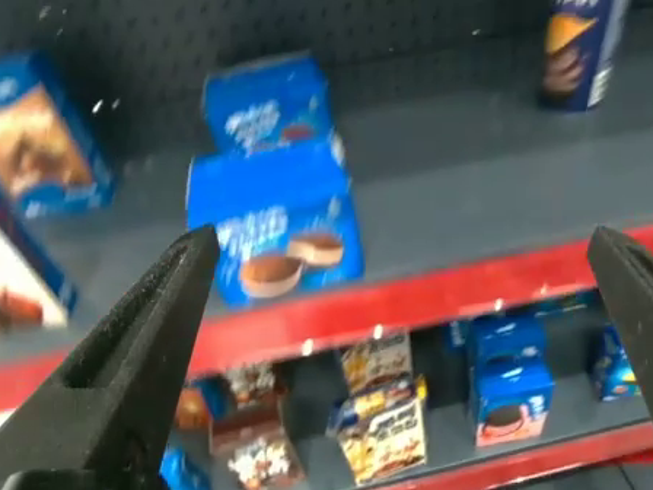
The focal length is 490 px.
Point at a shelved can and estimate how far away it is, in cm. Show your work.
Location: (580, 63)
Edges: (545, 44), (612, 58)
Span in pixels = sqrt((612 - 545)^2 + (58 - 44)^2) = 68 px
Actual span ≈ 6.4 cm
Depth = focal length * actual span / span in pixels = 490 * 6.4 / 68 = 46.1 cm
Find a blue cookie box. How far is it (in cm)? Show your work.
Location: (267, 95)
Edges: (206, 118), (325, 89)
Span in pixels = sqrt((325 - 206)^2 + (118 - 89)^2) = 122 px
Actual span ≈ 10.5 cm
Depth = focal length * actual span / span in pixels = 490 * 10.5 / 122 = 42.2 cm
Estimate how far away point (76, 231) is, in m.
0.46
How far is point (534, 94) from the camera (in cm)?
54.8
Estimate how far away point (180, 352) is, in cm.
9.9
